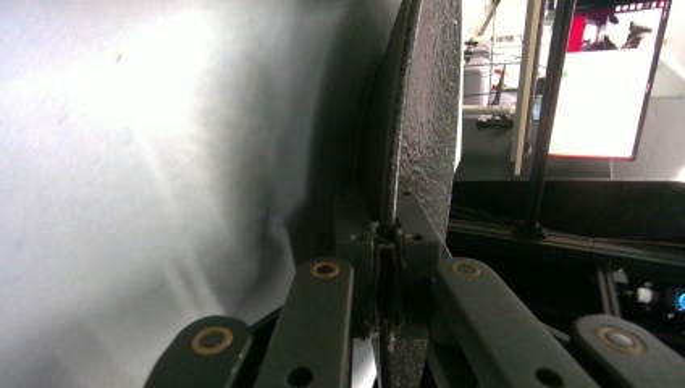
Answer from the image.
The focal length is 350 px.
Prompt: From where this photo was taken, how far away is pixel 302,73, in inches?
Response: around 4.3 inches

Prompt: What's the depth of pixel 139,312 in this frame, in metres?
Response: around 0.068 metres

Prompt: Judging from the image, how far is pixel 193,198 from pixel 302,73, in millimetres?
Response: around 55 millimetres

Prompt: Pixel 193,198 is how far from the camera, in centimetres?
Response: around 7.6 centimetres

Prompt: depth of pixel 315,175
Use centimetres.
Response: around 11.4 centimetres

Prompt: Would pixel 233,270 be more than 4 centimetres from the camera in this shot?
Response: yes

